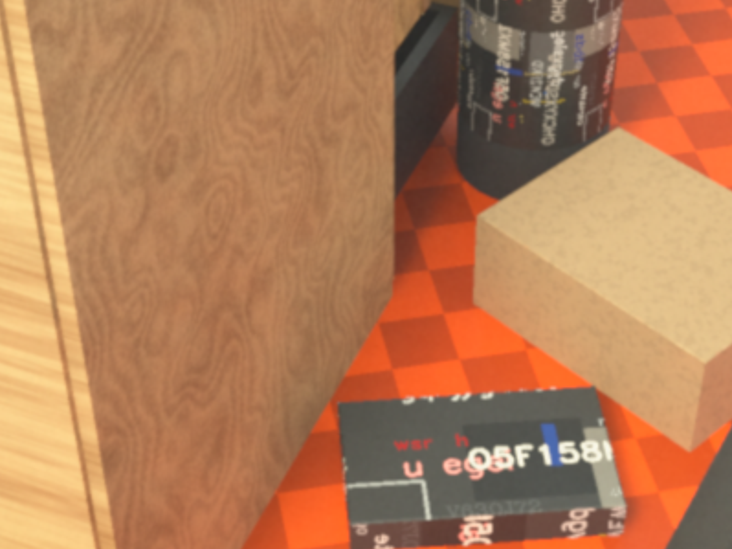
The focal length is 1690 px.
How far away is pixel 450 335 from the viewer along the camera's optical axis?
890 millimetres

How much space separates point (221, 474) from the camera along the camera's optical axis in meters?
0.73

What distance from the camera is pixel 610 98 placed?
95.0 cm

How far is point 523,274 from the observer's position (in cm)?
86.0

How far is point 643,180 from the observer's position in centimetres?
88.6

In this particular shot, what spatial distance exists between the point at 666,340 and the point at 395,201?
0.23 meters

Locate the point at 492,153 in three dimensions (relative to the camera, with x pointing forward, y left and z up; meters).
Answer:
(0.954, -0.071, 0.068)

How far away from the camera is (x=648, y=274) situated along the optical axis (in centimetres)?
83.1

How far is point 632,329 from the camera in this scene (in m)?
0.81

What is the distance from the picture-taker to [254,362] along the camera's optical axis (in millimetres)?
737

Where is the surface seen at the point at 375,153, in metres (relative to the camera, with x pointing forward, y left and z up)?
(0.822, -0.004, 0.059)

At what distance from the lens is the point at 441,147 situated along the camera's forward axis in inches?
39.79

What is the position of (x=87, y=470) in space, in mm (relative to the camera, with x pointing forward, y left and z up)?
(621, 103, -72)
